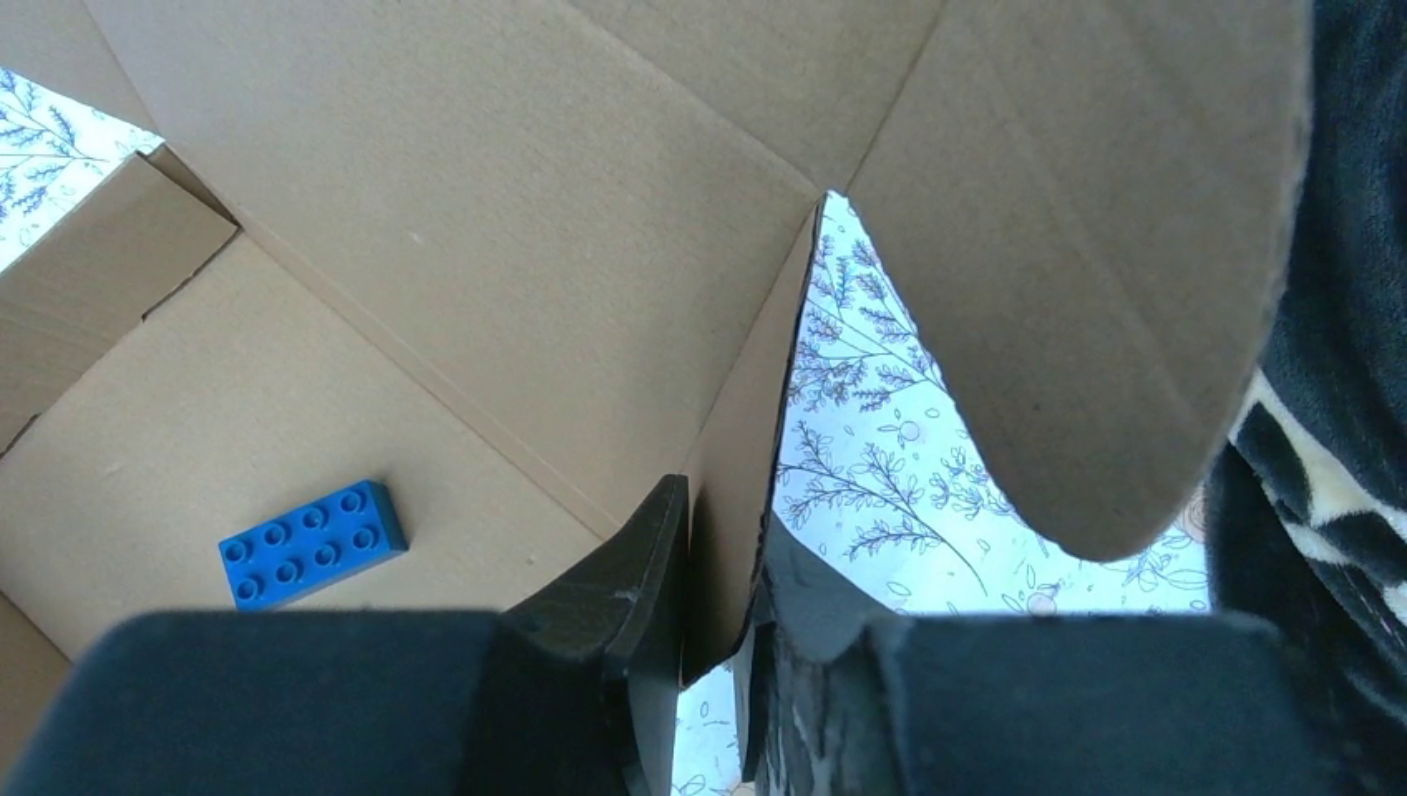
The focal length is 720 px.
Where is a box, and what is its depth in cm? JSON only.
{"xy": [481, 324], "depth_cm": 20.8}
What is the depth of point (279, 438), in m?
0.32
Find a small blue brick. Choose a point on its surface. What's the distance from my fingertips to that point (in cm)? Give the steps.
Where the fingertips would meet: pixel (706, 494), depth ≈ 14.9 cm
Small blue brick: pixel (334, 538), depth ≈ 29.1 cm
Forward = object depth − fingertip depth = 29.1 − 14.9 = 14.2 cm
Right of the fingertips ≈ -15.3 cm
Down from the fingertips ≈ 3.6 cm
Straight-line distance = √(forward² + right² + down²) = √(14.2² + (-15.3)² + 3.6²) = 21.2 cm
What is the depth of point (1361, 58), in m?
0.27
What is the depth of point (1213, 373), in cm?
6.8
